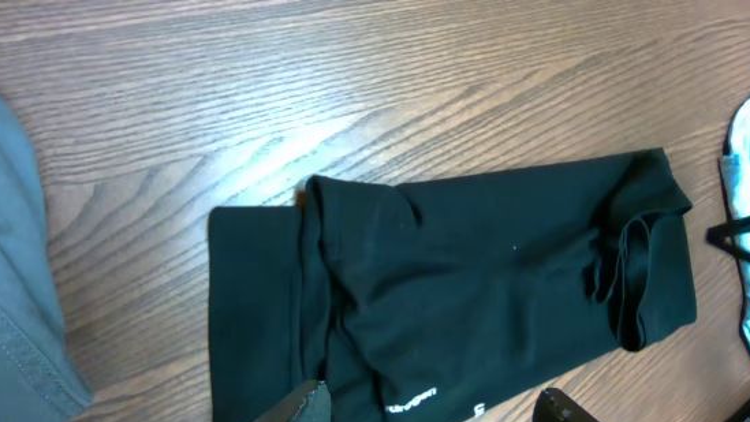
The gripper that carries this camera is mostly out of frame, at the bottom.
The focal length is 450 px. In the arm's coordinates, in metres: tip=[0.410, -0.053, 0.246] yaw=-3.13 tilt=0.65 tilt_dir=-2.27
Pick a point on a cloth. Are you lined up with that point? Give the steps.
Cloth: pixel (431, 292)
Where the gripper would land if lowered vertically: (275, 298)
Offset right in the image ≈ 0.115 m
Offset up in the image ≈ 0.004 m
Image right, in the arm's axes = (cos(yaw), sin(yaw)) = (cos(-3.13), sin(-3.13)) = (-1.000, -0.012)
Image up, in the arm's axes = (-sin(yaw), cos(yaw)) = (0.012, -1.000)
Move = offset right × image right + offset up × image up = 0.115 × (-1.000, -0.012) + 0.004 × (0.012, -1.000) = (-0.115, -0.005) m
New position = tip + move = (0.410, -0.053) + (-0.115, -0.005) = (0.295, -0.058) m
Distance to move = √((-0.115)² + (-0.005)²) = 0.115 m
Lined up (within 0.02 m)? 0.115 ≥ 0.02, so no
